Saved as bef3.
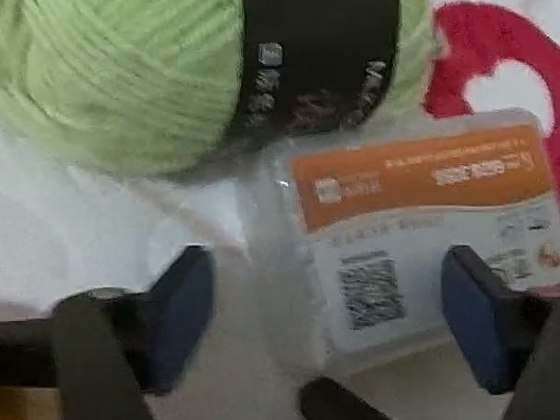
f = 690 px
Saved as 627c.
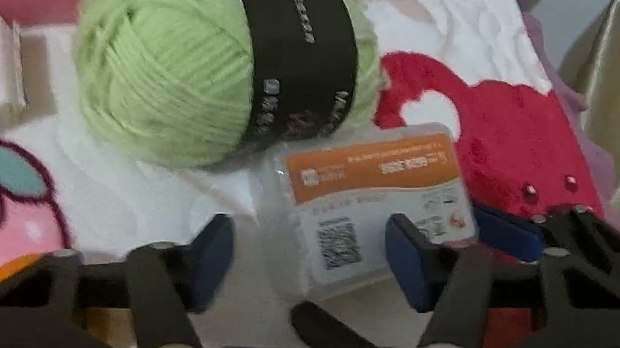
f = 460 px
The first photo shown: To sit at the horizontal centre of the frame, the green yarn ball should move right.
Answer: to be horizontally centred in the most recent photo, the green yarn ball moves right.
